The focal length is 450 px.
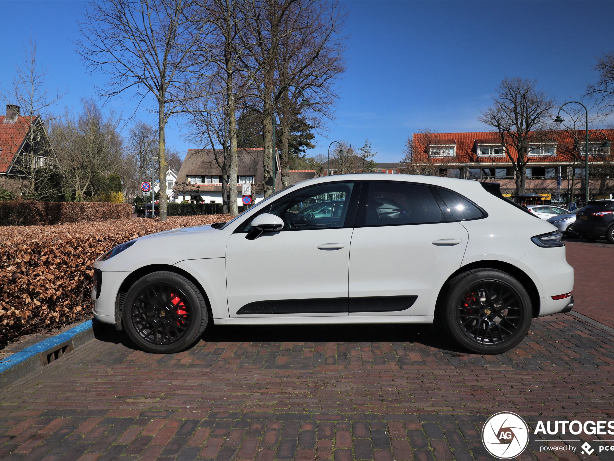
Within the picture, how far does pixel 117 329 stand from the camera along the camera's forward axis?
4452mm

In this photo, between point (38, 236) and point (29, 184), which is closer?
point (38, 236)

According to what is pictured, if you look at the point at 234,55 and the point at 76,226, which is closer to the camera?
the point at 76,226

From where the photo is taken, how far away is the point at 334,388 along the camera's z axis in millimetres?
3543

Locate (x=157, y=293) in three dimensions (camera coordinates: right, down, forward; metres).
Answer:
(-1.43, 0.60, 4.31)

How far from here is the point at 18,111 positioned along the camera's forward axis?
22547mm

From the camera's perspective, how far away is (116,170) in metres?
43.8

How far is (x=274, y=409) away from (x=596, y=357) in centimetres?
309

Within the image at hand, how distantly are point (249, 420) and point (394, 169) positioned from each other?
203 feet

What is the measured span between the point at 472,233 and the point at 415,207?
573 mm

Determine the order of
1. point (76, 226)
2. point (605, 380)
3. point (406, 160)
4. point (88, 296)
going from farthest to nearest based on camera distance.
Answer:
point (406, 160) > point (76, 226) > point (88, 296) > point (605, 380)

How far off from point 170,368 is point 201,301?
0.65 m

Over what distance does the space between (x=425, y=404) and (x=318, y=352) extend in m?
1.38

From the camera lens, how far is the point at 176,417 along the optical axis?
3116mm

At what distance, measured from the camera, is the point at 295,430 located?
9.57 feet

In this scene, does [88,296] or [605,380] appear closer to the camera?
[605,380]

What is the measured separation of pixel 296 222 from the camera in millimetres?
4298

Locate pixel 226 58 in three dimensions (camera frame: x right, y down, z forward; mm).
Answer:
(-2686, -5724, 14997)

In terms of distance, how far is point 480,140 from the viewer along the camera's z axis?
63.2 meters

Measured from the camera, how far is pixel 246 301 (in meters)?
4.23

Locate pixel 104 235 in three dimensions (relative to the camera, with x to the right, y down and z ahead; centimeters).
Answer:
(-272, 7, 609)

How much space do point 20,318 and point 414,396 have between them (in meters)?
3.87

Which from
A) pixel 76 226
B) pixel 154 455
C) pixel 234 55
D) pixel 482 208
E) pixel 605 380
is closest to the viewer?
pixel 154 455
